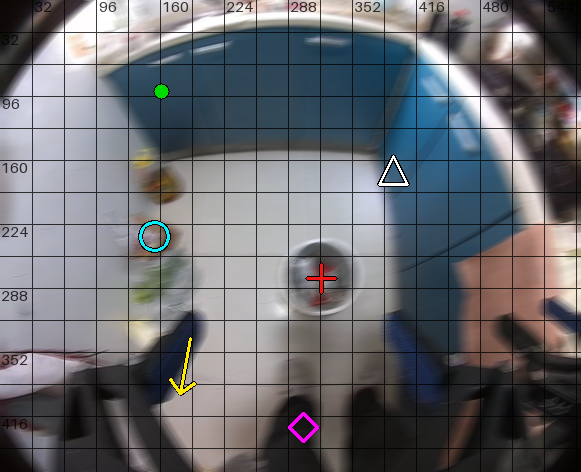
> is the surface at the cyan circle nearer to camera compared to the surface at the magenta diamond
no
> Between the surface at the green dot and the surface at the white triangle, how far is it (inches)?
43.3 in
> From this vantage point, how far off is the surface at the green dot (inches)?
26.3 in
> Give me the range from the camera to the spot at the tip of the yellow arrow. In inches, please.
31.1 in
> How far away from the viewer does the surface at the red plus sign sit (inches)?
33.7 in
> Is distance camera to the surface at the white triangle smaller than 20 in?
no
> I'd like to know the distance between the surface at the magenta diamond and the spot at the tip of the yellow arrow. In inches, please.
26.5 in
